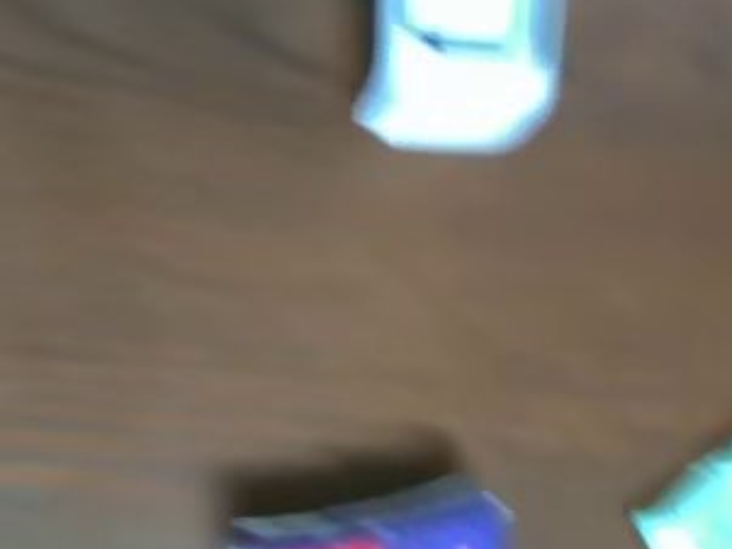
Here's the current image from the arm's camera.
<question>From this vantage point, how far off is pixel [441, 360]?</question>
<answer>The depth is 0.442 m.</answer>
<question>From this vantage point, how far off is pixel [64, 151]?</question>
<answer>The depth is 0.390 m.</answer>
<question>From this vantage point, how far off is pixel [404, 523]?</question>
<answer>The depth is 0.362 m.</answer>
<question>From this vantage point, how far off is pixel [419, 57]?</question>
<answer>The depth is 0.399 m.</answer>
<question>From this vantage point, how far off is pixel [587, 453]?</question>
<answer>The depth is 0.464 m.</answer>
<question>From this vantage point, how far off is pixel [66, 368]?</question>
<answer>The depth is 0.370 m.</answer>
